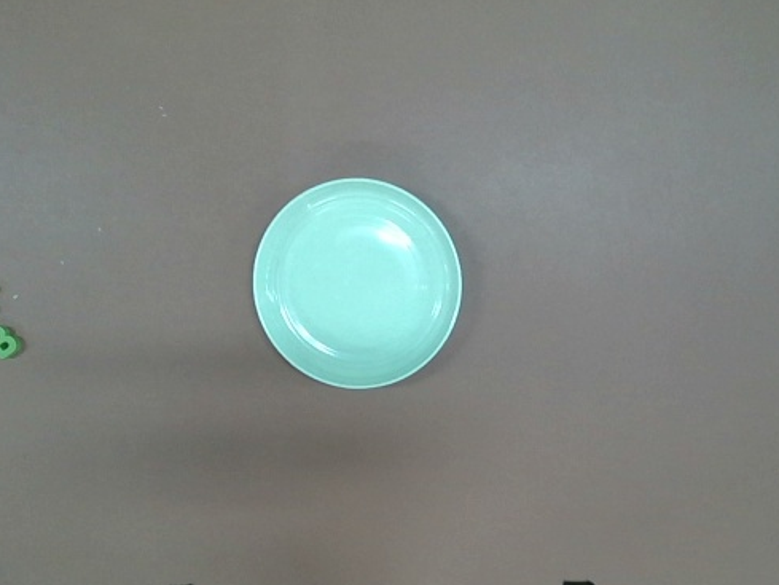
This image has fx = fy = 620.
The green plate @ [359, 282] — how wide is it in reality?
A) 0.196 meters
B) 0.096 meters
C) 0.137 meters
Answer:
A
